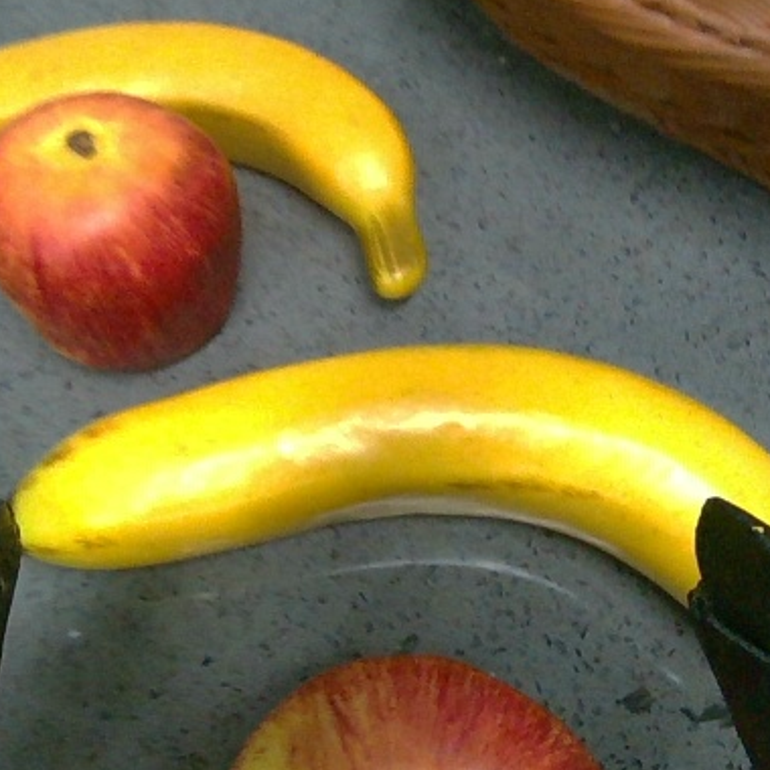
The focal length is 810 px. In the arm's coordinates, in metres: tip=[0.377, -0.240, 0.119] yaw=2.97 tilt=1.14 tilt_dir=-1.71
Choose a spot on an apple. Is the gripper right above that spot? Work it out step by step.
Apple: at (104, 219)
Going straight down, the gripper lands at: (330, 694)
Error right in the image ≈ -0.049 m
Error up in the image ≈ 0.089 m
Image right, in the arm's axes = (cos(yaw), sin(yaw)) = (cos(2.97), sin(2.97)) = (-0.985, 0.171)
Image up, in the arm's axes = (-sin(yaw), cos(yaw)) = (-0.171, -0.985)
Move = error right * image right + error up * image up = -0.049 * (-0.985, 0.171) + 0.089 * (-0.171, -0.985) = (0.033, -0.096) m
Target = tip + move = (0.377, -0.240) + (0.033, -0.096) = (0.410, -0.336) m
Distance to move = sqrt(0.033^2 + (-0.096)^2) = 0.102 m
Lined up (within 0.02 m)? 0.102 >= 0.02, so no
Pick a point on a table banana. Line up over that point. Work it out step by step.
Table banana: at (574, 444)
Going straight down, the gripper lands at: (330, 694)
Error right in the image ≈ 0.055 m
Error up in the image ≈ 0.043 m
Image right, in the arm's axes = (cos(yaw), sin(yaw)) = (cos(2.97), sin(2.97)) = (-0.985, 0.171)
Image up, in the arm's axes = (-sin(yaw), cos(yaw)) = (-0.171, -0.985)
Move = error right * image right + error up * image up = 0.055 * (-0.985, 0.171) + 0.043 * (-0.171, -0.985) = (-0.062, -0.033) m
Target = tip + move = (0.377, -0.240) + (-0.062, -0.033) = (0.315, -0.273) m
Distance to move = sqrt((-0.062)^2 + (-0.033)^2) = 0.070 m
Lined up before moving (within 0.02 m)? 0.070 >= 0.02, so no
